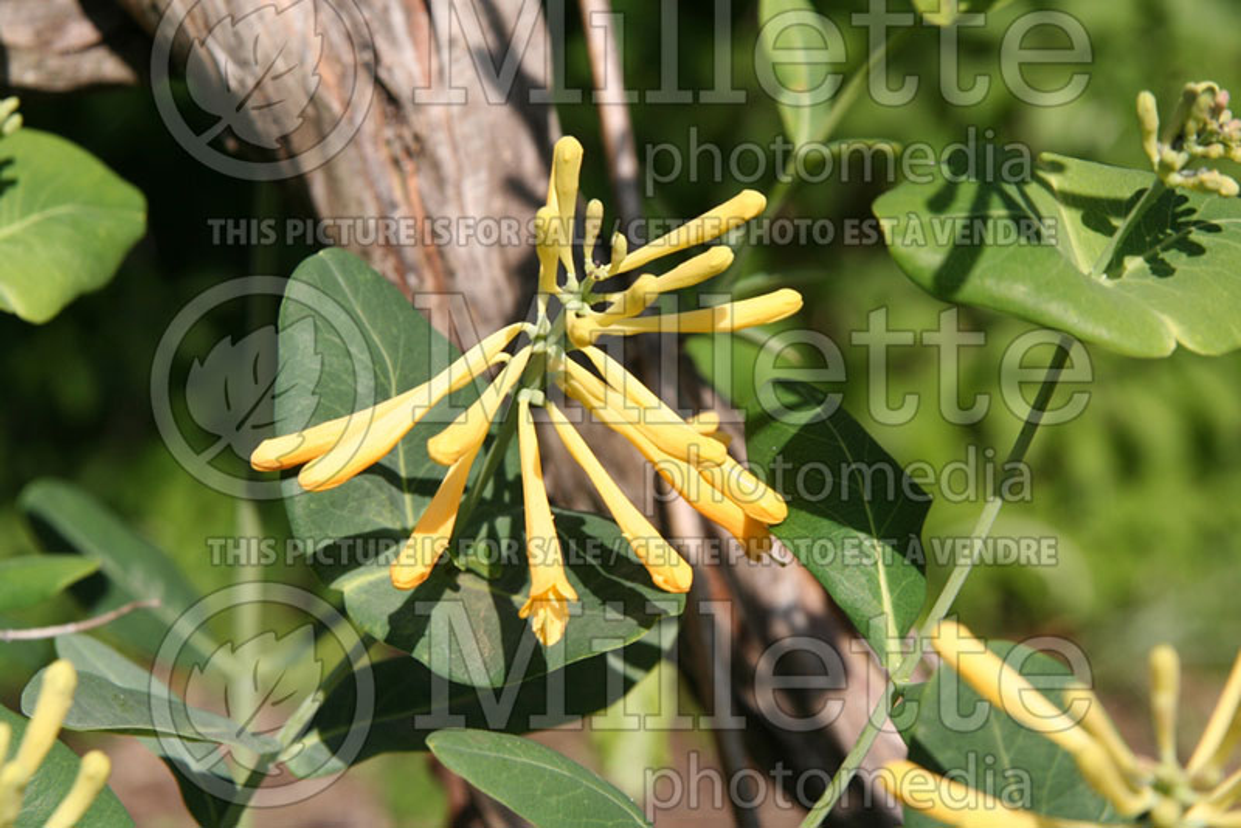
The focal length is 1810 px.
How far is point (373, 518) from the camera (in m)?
0.294
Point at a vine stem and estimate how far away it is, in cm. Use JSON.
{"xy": [1128, 227], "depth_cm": 26.8}
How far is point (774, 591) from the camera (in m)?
0.350
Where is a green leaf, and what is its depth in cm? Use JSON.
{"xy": [407, 486], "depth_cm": 29.8}
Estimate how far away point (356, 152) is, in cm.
32.8
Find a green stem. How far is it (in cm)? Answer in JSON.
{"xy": [489, 467], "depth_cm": 27.5}
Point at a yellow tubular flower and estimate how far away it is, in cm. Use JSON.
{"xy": [405, 400], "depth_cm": 26.3}
